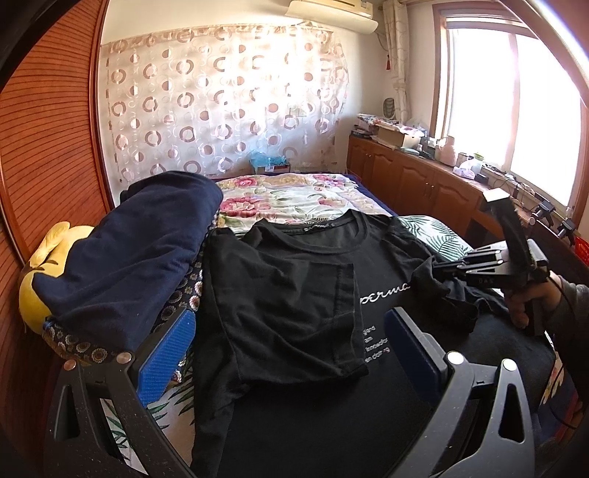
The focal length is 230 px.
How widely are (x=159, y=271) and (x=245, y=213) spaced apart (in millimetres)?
823

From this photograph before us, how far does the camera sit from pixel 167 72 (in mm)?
1246

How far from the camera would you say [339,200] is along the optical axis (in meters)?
1.157

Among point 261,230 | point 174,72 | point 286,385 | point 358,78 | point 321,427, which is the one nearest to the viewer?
point 321,427

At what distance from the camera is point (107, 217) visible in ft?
0.717

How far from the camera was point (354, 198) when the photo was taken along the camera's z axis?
1.215 metres

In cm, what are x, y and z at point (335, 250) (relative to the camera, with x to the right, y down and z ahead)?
(7.2, 0.7, 34.5)

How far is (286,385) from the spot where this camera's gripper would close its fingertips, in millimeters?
95

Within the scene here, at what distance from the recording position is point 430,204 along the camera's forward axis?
53.05 inches

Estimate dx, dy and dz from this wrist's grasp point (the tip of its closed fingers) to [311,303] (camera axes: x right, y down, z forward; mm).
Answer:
(26, 32, 129)

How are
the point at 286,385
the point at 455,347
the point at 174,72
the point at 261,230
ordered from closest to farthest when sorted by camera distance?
the point at 286,385 < the point at 455,347 < the point at 261,230 < the point at 174,72

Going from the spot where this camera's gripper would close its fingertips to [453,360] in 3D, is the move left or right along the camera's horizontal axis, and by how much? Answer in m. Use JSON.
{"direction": "right", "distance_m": 0.060}

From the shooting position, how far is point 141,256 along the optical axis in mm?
195

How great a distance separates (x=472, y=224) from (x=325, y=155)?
1.504 metres

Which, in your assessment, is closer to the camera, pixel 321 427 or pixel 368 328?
pixel 321 427

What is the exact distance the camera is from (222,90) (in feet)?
4.928

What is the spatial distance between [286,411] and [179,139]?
2.044 m

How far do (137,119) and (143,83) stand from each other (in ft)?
1.103

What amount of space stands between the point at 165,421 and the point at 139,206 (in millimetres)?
248

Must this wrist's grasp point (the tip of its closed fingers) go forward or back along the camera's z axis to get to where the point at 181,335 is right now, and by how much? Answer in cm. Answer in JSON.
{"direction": "back", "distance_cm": 4.0}

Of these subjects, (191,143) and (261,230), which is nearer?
(261,230)

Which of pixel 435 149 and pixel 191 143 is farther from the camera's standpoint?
pixel 191 143

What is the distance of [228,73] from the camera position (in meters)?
1.430

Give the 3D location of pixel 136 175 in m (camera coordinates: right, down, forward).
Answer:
(-1.402, -0.650, 1.671)

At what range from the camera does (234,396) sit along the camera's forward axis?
0.515 feet

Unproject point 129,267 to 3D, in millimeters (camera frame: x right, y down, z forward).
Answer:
(-151, 20, 175)

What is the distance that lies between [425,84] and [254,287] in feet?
7.608
